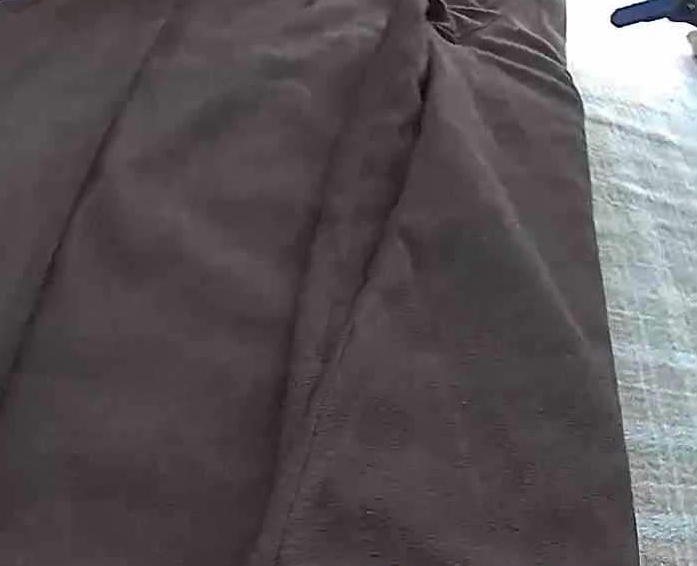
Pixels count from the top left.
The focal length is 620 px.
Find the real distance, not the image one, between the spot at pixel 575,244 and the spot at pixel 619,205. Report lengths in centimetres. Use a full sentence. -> Measured in 3D, the distance from the spot at pixel 575,244 to the spot at pixel 619,205 is 11.1 centimetres.
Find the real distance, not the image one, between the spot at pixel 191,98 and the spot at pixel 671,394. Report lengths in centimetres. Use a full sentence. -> Measured in 3D, the distance from the spot at pixel 191,98 to the spot at pixel 671,394 is 28.8 centimetres.
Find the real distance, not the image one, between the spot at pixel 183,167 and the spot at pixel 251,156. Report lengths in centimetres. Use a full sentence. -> Measured in 3D, the distance from the spot at pixel 183,167 to the spot at pixel 251,156 is 3.2 centimetres.
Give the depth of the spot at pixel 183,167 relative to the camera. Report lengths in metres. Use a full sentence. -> Seen from the camera, the spot at pixel 183,167 lies at a depth of 0.282 metres.
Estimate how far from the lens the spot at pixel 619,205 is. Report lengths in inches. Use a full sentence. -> From where the picture was taken, the spot at pixel 619,205 is about 13.6 inches away.
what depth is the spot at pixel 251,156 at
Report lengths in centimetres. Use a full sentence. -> From the lens, the spot at pixel 251,156 is about 29.0 centimetres away.
